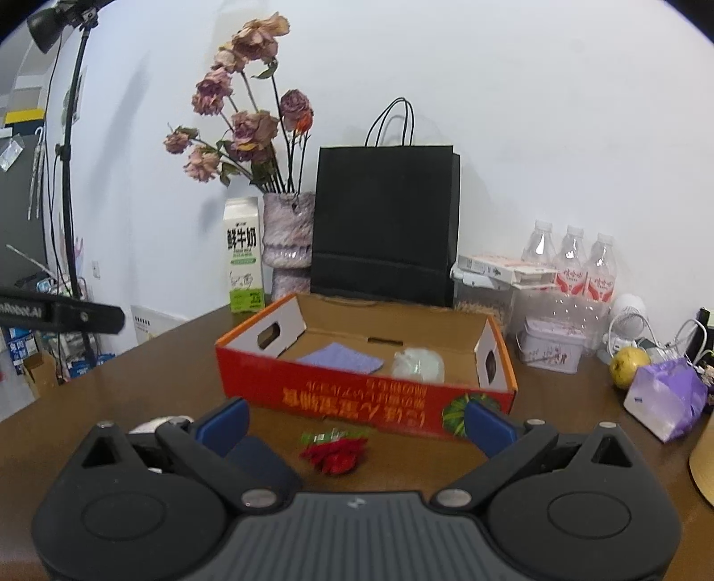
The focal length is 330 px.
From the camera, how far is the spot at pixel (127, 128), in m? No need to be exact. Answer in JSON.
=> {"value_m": 0.88}
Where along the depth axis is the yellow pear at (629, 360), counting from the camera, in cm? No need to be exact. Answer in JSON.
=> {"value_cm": 37}
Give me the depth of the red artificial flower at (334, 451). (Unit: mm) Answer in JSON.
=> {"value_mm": 264}
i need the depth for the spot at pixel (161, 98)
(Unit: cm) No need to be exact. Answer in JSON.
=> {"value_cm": 78}
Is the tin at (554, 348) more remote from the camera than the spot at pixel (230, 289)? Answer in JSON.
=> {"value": false}
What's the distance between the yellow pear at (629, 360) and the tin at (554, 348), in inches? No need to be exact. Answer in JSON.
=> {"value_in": 5}
